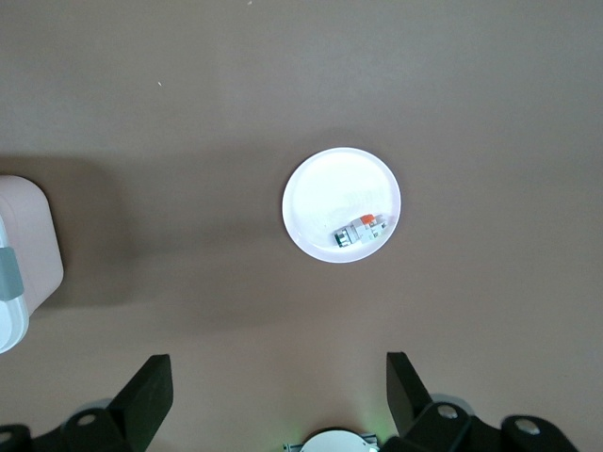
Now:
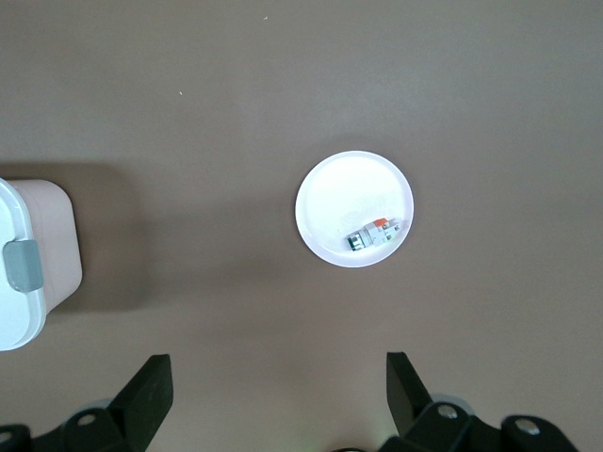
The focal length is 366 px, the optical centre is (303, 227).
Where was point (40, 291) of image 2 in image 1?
[21, 298]
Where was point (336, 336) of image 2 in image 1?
[322, 327]
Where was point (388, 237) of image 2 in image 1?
[375, 235]
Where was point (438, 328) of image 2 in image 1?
[421, 318]
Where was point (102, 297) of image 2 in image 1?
[85, 292]
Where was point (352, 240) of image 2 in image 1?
[339, 237]
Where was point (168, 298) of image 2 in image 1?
[153, 292]
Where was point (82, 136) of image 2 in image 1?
[54, 128]
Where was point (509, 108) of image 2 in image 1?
[500, 104]
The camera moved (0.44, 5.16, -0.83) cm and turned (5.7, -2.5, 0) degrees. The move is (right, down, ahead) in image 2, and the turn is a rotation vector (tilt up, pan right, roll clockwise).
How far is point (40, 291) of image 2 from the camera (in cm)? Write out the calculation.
In image 1: (21, 298)
Lens distortion: small
Corrected for the turn = (21, 298) rotated by (-5.7, 2.5, 0) degrees = (39, 334)
Shift in y = 334 − 291 = 43 px
Pixels from centre = 334 − 227 = 107 px
Depth = (focal length × move down − pixels from centre × move ahead) ÷ shift = (366 × 5.16 − 107 × (-0.83)) ÷ 43 = (1888.56 − (-88.81)) ÷ 43 = 1977.37 ÷ 43 = 46.0 cm
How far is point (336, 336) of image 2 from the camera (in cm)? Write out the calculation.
In image 1: (322, 327)
Lens distortion: small
Corrected for the turn = (322, 327) rotated by (-5.7, 2.5, 0) degrees = (339, 368)
Shift in y = 368 − 336 = 32 px
Pixels from centre = 368 − 227 = 141 px
Depth = (focal length × move down − pixels from centre × move ahead) ÷ shift = (366 × 5.16 − 141 × (-0.83)) ÷ 32 = (1888.56 − (-117.03)) ÷ 32 = 2005.59 ÷ 32 = 62.7 cm
